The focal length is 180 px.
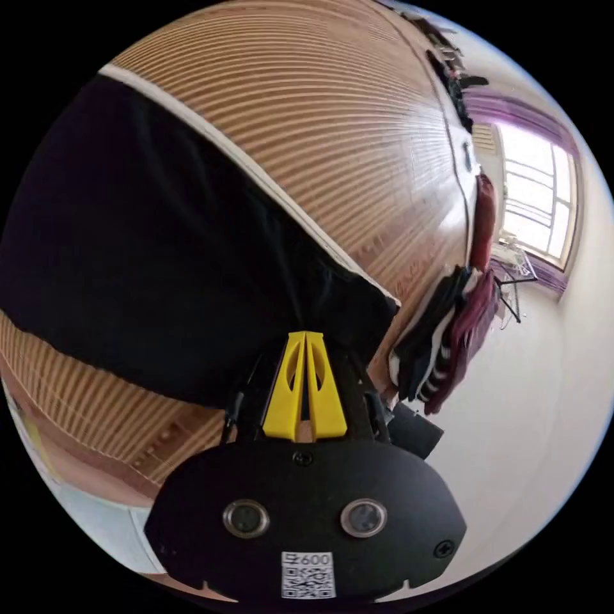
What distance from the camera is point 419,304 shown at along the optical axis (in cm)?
44.5
